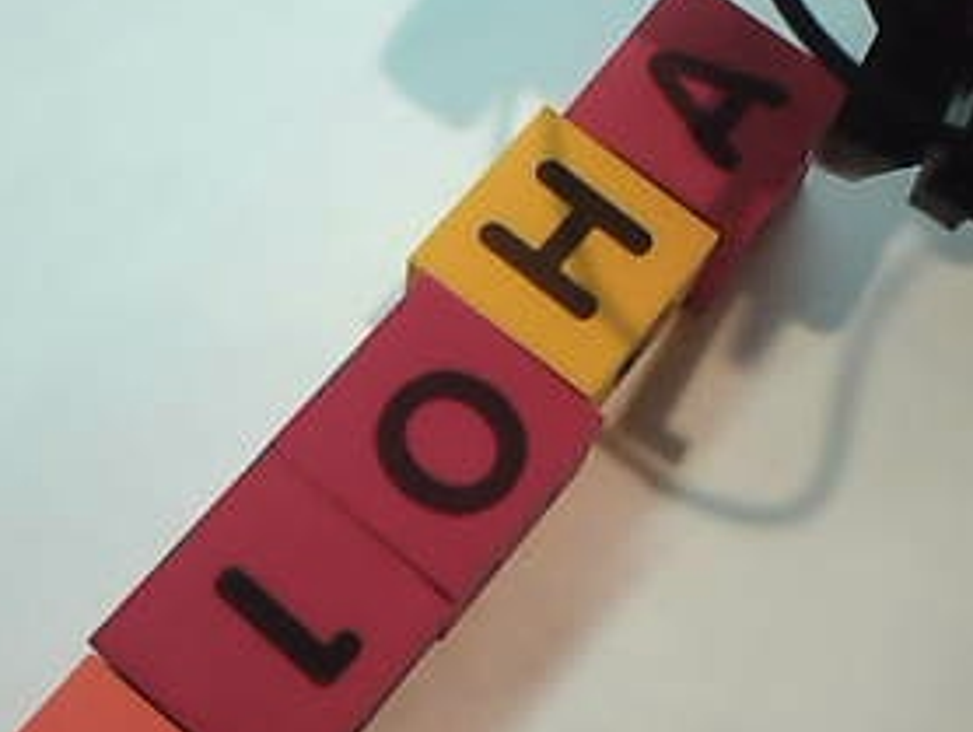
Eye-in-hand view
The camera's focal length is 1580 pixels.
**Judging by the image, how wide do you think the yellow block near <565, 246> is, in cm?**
roughly 5.2 centimeters

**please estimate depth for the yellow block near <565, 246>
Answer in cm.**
roughly 35.2 centimeters

